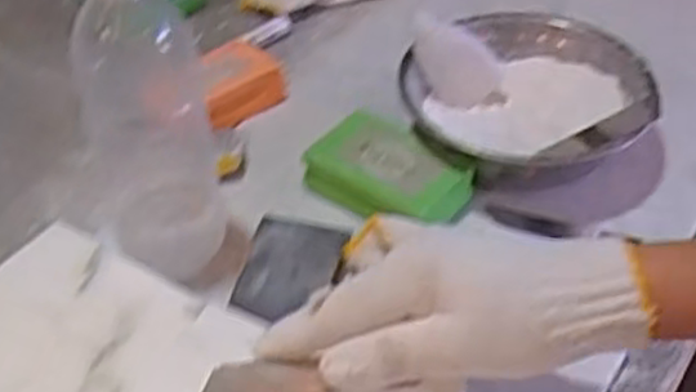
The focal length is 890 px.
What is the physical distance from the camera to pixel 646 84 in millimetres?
567

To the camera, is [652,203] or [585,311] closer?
[585,311]

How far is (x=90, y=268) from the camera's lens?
19.95 inches

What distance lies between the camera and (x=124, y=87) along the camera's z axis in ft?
1.511

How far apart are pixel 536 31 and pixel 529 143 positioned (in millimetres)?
97

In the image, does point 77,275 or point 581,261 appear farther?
point 77,275

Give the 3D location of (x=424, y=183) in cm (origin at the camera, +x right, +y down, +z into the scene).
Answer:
(4.7, -0.8, 54.6)

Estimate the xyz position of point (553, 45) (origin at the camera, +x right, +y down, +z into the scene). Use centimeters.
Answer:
(14.8, -10.8, 63.7)

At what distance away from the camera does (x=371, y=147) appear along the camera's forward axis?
1.840 feet

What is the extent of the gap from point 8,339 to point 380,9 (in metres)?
0.423

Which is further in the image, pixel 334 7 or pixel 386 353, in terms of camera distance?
pixel 334 7

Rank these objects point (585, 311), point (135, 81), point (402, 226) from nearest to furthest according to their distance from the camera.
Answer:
point (585, 311) → point (135, 81) → point (402, 226)

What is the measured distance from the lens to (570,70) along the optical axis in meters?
0.626

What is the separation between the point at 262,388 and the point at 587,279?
0.145 meters

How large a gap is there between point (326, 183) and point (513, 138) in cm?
13.2

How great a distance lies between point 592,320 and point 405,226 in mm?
171

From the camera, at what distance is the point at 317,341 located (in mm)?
384

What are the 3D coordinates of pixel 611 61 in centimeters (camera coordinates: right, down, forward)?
(18.0, -9.2, 60.6)

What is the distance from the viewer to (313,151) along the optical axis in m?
0.563

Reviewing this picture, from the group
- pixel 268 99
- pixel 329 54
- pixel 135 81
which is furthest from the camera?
pixel 329 54

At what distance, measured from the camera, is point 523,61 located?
0.644 meters

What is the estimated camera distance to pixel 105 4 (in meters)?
0.421

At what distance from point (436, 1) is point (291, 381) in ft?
1.516
